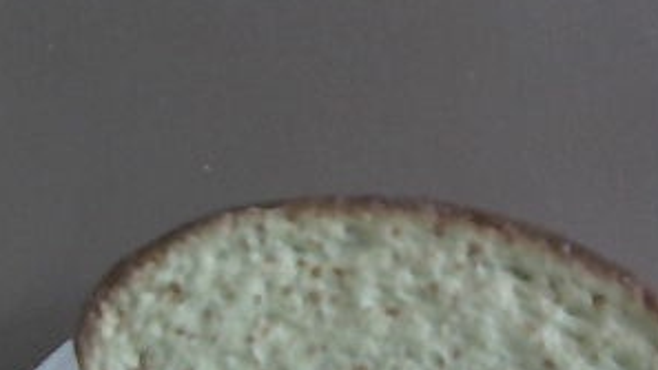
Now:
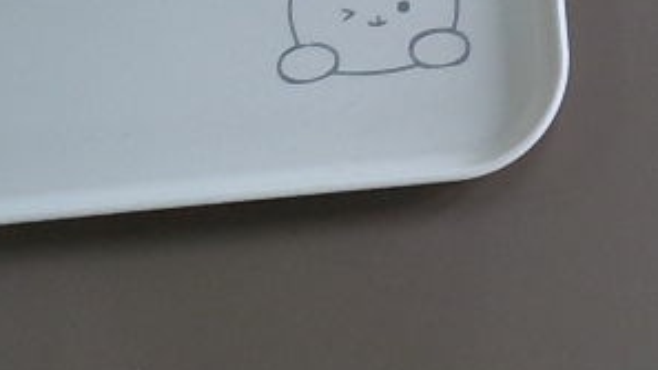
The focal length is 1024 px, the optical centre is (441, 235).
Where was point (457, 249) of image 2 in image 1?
out of view
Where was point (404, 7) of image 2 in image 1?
out of view
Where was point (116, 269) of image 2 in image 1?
out of view
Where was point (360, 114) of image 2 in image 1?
out of view
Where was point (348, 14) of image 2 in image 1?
out of view
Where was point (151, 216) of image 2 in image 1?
out of view
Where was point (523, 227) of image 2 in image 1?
out of view
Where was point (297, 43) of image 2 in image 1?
out of view
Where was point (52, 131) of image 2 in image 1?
out of view
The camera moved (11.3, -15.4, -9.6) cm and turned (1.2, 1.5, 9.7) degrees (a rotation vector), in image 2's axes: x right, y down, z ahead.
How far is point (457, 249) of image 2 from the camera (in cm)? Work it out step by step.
Match in image 1: out of view, so can't triangulate
Depth by eye ~ 31.3 cm
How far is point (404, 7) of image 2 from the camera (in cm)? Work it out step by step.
Match in image 1: out of view, so can't triangulate
Depth by eye ~ 31.5 cm
